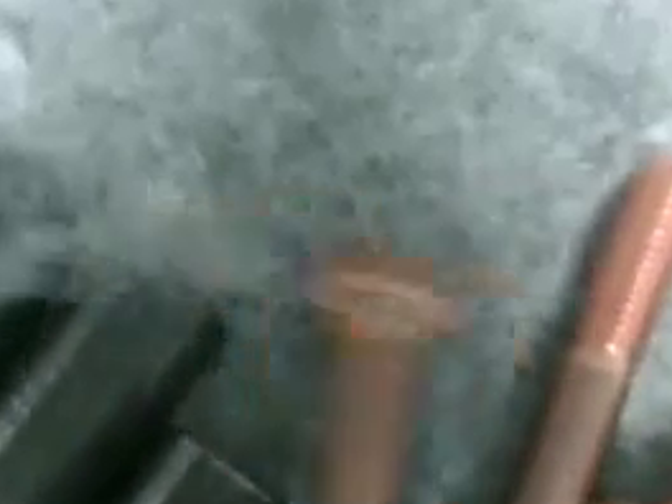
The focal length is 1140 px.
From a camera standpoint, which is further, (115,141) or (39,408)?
(115,141)

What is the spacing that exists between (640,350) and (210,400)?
53 mm

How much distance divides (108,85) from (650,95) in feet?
0.229

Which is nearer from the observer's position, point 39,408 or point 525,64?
point 39,408

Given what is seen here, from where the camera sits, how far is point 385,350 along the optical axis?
0.138m

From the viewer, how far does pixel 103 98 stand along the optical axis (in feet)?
0.494

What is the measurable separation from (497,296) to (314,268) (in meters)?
0.023

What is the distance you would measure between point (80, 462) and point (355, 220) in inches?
1.81

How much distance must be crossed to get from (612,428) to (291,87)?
0.194 ft

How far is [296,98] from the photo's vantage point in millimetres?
151

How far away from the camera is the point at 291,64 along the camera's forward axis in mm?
152

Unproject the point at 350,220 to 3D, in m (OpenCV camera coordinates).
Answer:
(0.002, -0.004, 0.147)

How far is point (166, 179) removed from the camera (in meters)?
0.148

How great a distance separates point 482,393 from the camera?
0.142 metres

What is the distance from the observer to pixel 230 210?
147 millimetres

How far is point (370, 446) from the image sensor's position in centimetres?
13.6

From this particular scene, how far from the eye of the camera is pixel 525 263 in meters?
0.146

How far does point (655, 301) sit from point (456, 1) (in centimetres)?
4.7

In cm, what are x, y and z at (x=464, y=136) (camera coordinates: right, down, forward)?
(1.6, -1.5, 15.0)

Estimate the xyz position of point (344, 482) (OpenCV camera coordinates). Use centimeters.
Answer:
(0.1, 2.8, 13.5)
